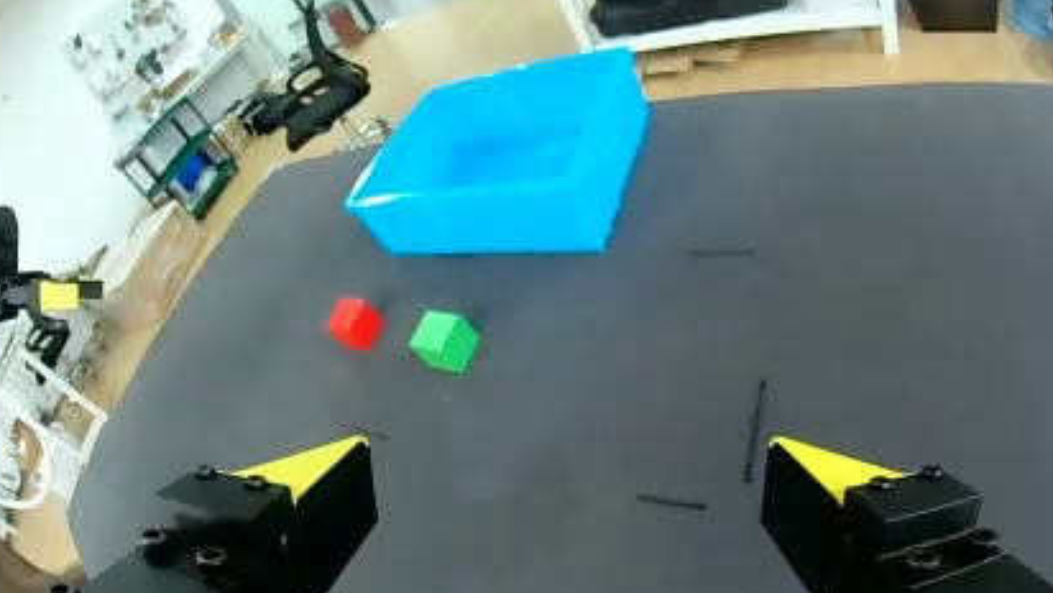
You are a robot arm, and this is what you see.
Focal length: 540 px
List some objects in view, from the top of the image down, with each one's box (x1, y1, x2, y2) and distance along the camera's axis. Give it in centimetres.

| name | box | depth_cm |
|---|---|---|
| white metal shelf | [596, 5, 884, 51] | 158.2 |
| blue plastic bin | [345, 49, 649, 256] | 49.4 |
| red cube | [327, 296, 383, 350] | 40.4 |
| green cube | [409, 312, 480, 373] | 35.0 |

